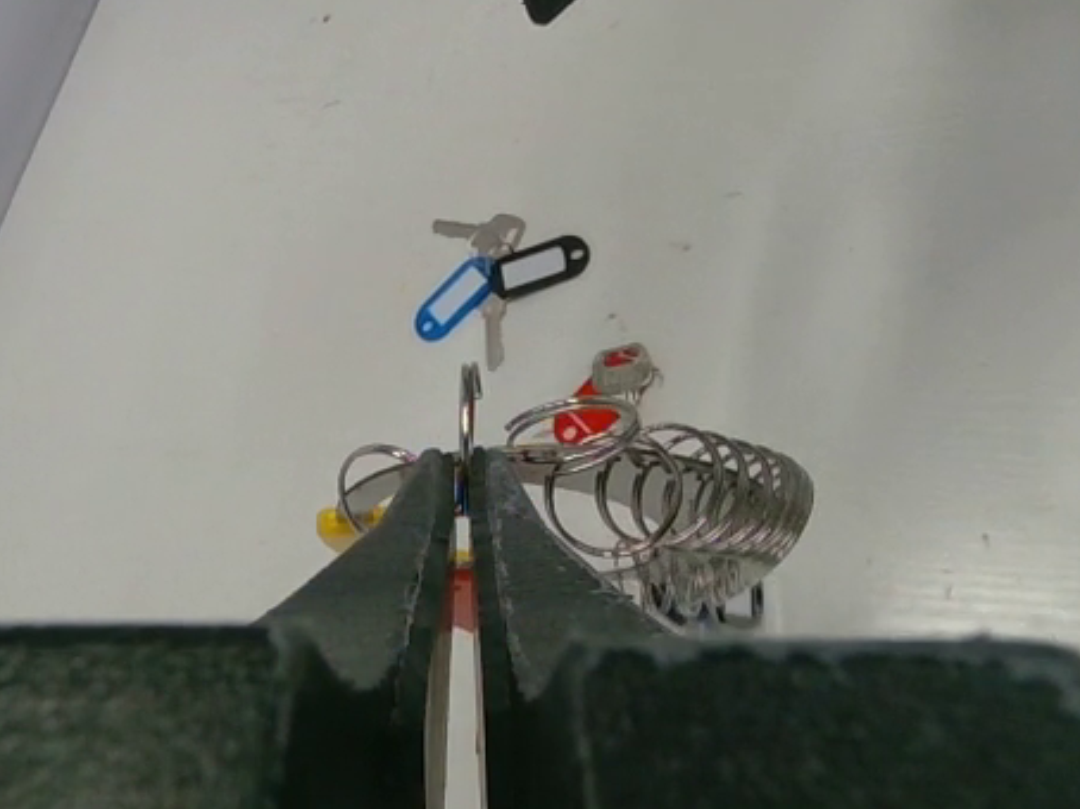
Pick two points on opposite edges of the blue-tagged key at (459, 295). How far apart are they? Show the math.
Physical size ≈ 4.8 cm
Edge pixels: (419, 336), (491, 263)
Size in pixels = √((491 − 419)² + (336 − 263)²) = 103 px
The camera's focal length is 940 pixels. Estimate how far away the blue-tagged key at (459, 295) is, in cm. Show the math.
Depth = focal length × physical size / size in pixels = 940 × 4.8 / 103 = 43.8 cm
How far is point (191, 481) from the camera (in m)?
0.479
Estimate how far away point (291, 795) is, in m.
0.032
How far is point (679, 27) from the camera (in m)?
0.449
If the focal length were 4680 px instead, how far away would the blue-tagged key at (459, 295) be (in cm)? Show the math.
Depth = focal length × physical size / size in pixels = 4680 × 4.8 / 103 = 218.1 cm
